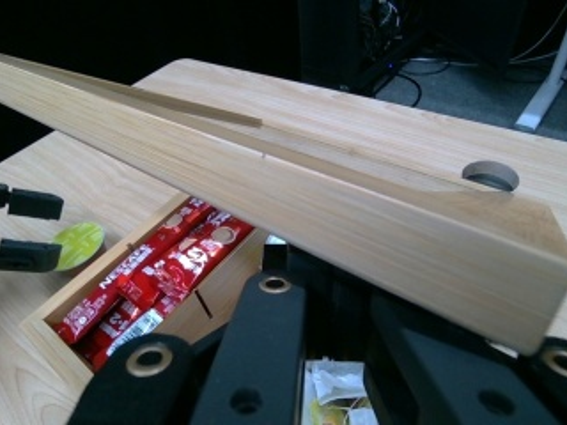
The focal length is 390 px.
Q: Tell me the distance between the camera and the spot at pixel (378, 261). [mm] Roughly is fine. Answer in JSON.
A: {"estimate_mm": 63}
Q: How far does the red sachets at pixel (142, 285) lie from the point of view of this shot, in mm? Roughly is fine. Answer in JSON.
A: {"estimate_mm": 236}
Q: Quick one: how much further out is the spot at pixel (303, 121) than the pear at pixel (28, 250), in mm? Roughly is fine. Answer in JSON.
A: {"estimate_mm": null}
